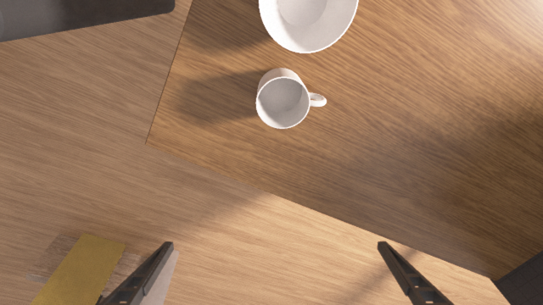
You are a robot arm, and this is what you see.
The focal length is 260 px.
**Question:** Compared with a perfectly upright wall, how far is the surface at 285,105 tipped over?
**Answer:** 89 deg

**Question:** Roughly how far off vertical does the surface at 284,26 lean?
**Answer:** 36 deg

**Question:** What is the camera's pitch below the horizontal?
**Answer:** 59 deg

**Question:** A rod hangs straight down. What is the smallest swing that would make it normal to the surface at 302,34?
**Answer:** 55 deg

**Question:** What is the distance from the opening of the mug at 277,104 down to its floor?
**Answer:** 59 millimeters

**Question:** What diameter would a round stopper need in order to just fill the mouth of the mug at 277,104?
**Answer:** 79 millimeters

